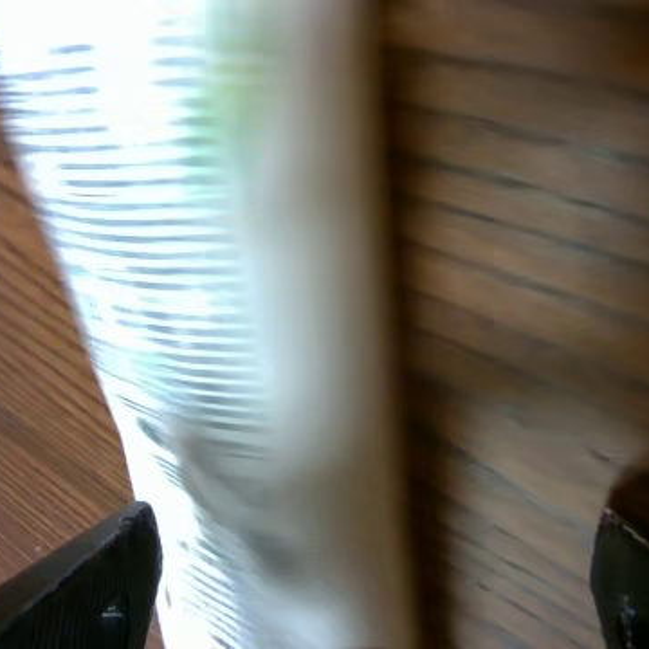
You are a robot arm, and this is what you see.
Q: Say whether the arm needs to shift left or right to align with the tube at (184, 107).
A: left
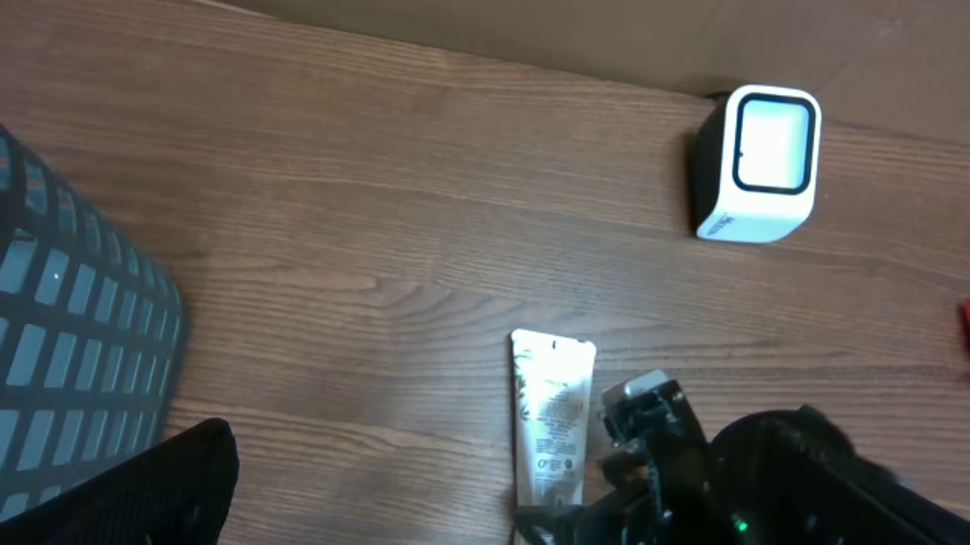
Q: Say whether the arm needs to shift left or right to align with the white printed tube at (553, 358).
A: right
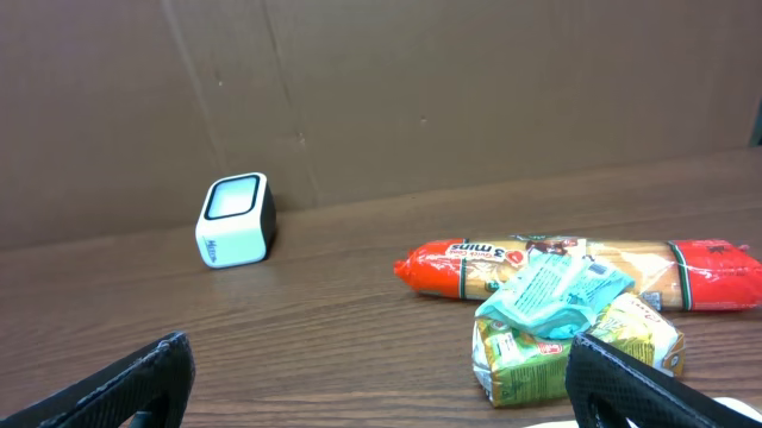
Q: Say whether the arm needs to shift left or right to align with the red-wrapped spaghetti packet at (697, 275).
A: right
